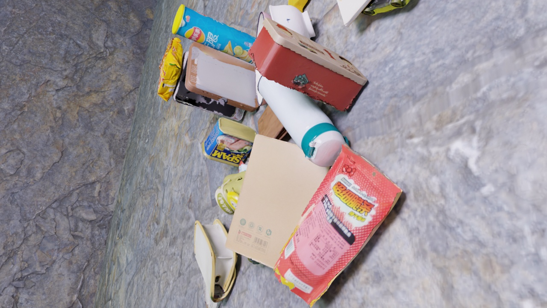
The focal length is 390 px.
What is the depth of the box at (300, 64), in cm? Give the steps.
Endpoints: (254, 41), (358, 93)
Real size ≈ 17.7 cm
Size in the image = √((358 - 254)² + (93 - 41)²) = 116 px
Distance = focal length × real size / size in the image = 390 × 17.7 / 116 = 59.5 cm
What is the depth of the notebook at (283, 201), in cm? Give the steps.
Endpoints: (296, 144), (246, 257)
Real size ≈ 20.5 cm
Size in the image = √((296 - 246)² + (257 - 144)²) = 124 px
Distance = focal length × real size / size in the image = 390 × 20.5 / 124 = 64.5 cm
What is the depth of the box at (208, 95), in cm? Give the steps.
Endpoints: (178, 80), (257, 105)
Real size ≈ 19.6 cm
Size in the image = √((257 - 178)² + (105 - 80)²) = 83 px
Distance = focal length × real size / size in the image = 390 × 19.6 / 83 = 92.1 cm
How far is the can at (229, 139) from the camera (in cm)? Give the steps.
Endpoints: (208, 136), (250, 151)
Real size ≈ 10.1 cm
Size in the image = √((250 - 208)² + (151 - 136)²) = 45 px
Distance = focal length × real size / size in the image = 390 × 10.1 / 45 = 87.5 cm
